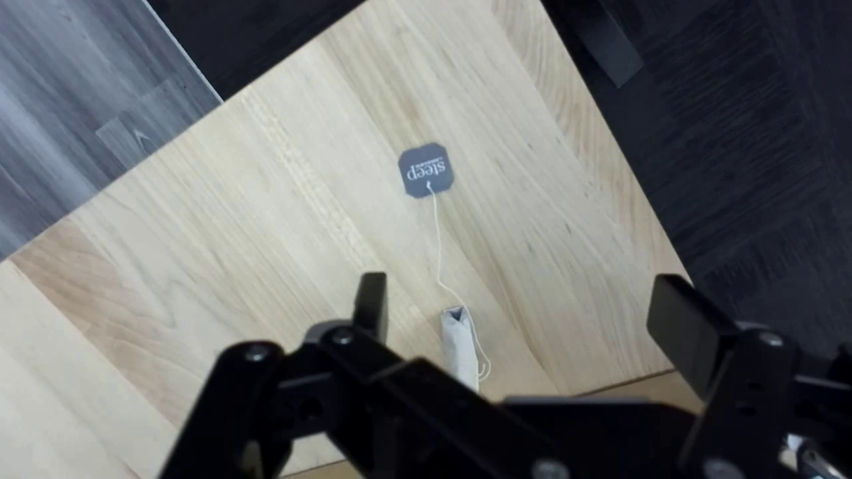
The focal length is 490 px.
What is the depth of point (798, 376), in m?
0.102
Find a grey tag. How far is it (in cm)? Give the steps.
Location: (424, 161)
Edges: (402, 177), (449, 163)
Apparent size = √((449 − 402)² + (177 − 163)²) = 49 px
Physical size ≈ 2.8 cm
Depth = focal length × physical size ÷ apparent size = 490 × 2.8 ÷ 49 = 28.0 cm
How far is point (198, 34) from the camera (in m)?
1.043
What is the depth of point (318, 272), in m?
0.287
